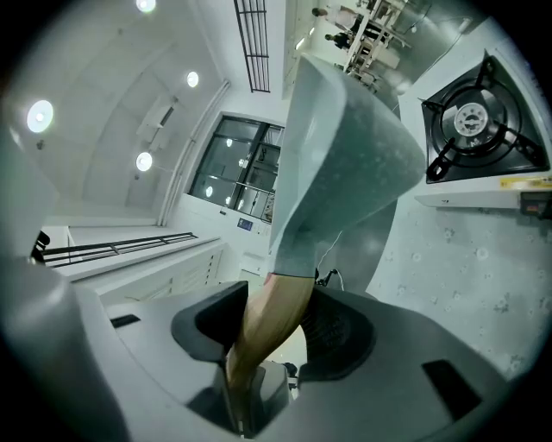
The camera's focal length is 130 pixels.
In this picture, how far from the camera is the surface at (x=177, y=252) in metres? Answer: 2.21 m.
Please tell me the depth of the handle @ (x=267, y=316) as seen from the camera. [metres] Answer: 0.07 m.
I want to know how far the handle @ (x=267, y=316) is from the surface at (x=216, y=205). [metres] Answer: 4.40 m.
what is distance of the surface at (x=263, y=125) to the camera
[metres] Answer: 4.13 m.
